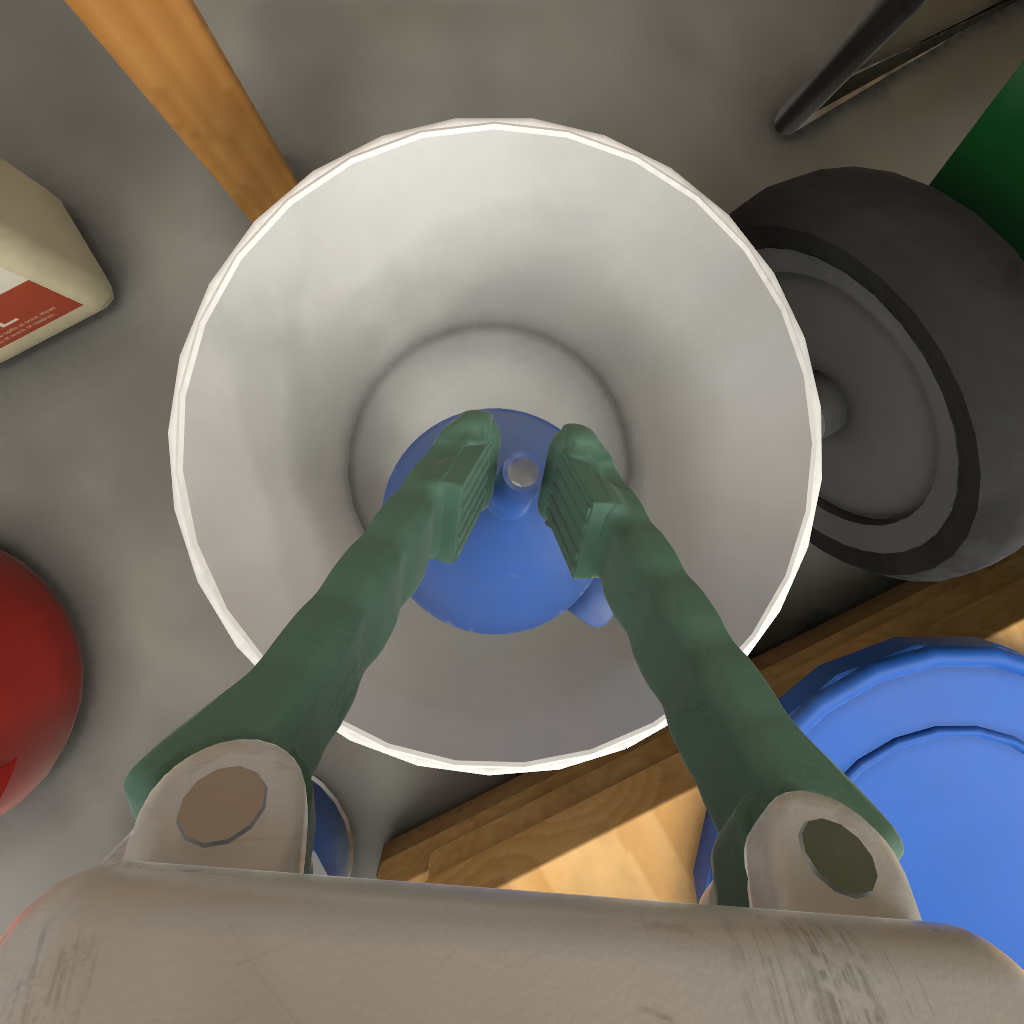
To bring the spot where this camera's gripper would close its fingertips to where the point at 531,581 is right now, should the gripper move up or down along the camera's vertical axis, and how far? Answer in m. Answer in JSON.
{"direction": "down", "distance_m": 0.046}

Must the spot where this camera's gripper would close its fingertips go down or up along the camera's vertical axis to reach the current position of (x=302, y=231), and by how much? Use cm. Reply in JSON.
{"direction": "up", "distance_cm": 10.5}

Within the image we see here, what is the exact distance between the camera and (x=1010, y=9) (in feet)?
1.509

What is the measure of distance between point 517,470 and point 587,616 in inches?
4.74

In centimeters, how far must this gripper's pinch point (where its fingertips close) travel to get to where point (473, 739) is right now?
14.4

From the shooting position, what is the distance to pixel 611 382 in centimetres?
43.1

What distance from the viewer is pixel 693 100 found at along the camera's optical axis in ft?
1.460

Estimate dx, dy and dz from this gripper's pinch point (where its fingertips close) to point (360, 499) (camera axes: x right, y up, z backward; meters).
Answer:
(-0.124, -0.005, -0.263)

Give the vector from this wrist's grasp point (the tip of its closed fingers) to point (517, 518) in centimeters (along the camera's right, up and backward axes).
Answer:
(0.0, -1.8, -3.4)

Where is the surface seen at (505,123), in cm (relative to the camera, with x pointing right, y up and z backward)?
(-0.3, 15.7, -22.2)

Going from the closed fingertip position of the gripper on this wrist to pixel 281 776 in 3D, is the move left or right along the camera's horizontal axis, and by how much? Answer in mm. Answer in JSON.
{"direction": "left", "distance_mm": 31}

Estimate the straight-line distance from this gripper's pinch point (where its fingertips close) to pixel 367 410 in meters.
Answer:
0.292

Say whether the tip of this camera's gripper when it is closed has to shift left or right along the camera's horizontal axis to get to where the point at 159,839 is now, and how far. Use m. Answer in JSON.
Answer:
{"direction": "left", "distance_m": 0.041}

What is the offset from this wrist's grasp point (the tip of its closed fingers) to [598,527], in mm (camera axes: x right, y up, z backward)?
(20, -19, 34)

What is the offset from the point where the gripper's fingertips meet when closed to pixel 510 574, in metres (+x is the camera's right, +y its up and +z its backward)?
(-0.003, -0.042, -0.060)

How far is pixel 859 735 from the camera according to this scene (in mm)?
303

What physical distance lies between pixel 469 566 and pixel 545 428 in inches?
3.37

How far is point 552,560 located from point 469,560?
0.122 feet

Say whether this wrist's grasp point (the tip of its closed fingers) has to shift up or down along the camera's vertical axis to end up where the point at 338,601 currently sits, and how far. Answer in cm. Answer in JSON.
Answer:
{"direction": "down", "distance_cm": 3.2}

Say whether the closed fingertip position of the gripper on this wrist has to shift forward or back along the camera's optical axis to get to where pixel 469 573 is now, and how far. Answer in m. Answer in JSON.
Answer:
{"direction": "forward", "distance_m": 0.062}
